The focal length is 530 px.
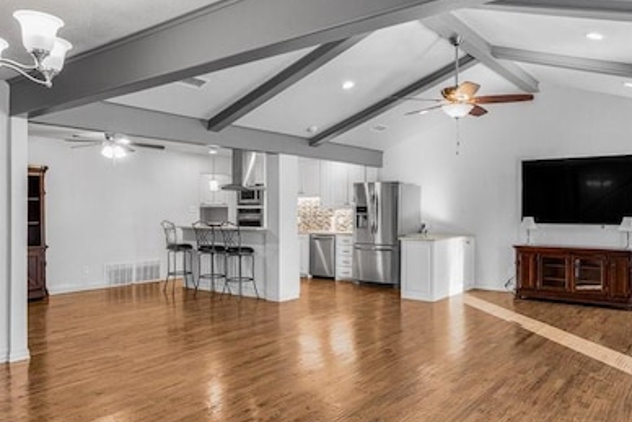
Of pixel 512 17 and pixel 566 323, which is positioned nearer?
pixel 512 17

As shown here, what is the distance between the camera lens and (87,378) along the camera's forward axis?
4474 mm

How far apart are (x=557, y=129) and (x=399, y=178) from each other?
114 inches

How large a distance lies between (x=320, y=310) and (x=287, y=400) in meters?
3.47

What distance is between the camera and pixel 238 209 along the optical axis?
28.6 feet

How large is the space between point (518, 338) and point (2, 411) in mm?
4683

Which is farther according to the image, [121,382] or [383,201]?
[383,201]

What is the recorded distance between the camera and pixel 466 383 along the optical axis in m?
4.18

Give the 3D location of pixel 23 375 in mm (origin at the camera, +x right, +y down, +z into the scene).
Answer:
(-2454, 1386, 4614)

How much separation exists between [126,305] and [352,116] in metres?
4.32

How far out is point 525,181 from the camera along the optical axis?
27.0 ft

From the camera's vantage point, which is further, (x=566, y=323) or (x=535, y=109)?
(x=535, y=109)

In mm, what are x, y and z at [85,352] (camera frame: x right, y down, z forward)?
(-2230, 1378, 5296)

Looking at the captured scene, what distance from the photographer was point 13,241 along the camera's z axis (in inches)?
199

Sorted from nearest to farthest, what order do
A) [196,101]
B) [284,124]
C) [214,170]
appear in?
[196,101], [284,124], [214,170]

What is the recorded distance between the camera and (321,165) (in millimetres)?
10671

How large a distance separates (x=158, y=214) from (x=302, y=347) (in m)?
6.29

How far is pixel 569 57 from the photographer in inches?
230

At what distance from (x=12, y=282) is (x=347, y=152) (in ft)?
18.4

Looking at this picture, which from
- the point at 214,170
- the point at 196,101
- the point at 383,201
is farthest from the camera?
the point at 214,170

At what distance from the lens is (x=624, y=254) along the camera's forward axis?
6.96 meters

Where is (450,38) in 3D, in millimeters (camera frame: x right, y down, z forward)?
(1421, -1817, 5545)

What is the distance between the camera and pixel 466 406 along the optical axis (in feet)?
12.1
